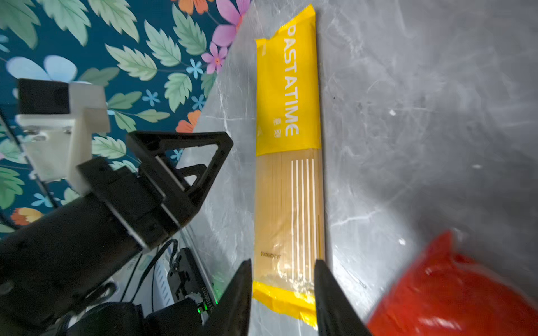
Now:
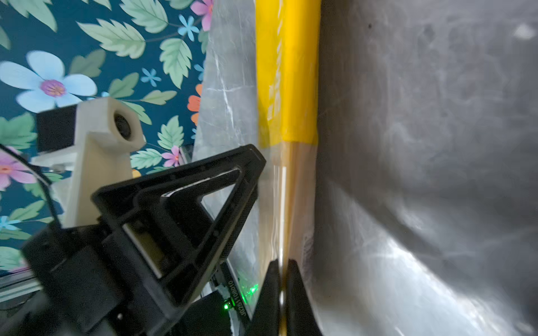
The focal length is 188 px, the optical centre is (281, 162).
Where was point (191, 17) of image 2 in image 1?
[199, 62]
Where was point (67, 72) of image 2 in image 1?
[77, 78]
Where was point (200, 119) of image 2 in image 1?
hidden
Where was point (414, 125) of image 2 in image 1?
[354, 148]
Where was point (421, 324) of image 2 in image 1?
[359, 262]
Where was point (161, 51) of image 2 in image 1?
[168, 80]
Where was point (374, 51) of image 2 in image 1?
[336, 110]
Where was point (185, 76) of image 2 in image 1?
[181, 103]
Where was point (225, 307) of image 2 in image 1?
[198, 311]
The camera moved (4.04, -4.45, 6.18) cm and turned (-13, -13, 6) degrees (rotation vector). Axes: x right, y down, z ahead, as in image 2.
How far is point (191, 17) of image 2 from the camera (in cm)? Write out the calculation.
Same point in image 1: (199, 62)
Lens distortion: small, but non-square pixels can throw off triangulation
Depth ~ 30.9 cm
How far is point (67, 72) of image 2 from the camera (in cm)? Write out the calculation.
Same point in image 1: (77, 78)
Lens distortion: small
With the camera's turn undone = (77, 78) rotated by (13, 13, -6) degrees = (129, 63)
Shift in x = 129 - 67 = 62 px
Pixels from centre = 129 - 281 = -152 px
Depth = (focal length * move right - pixels from centre * move ahead) / shift = (188 * 4.04 - (-152) * 6.18) / 62 = (759.52 - (-939.36)) / 62 = 1698.88 / 62 = 27.4 cm
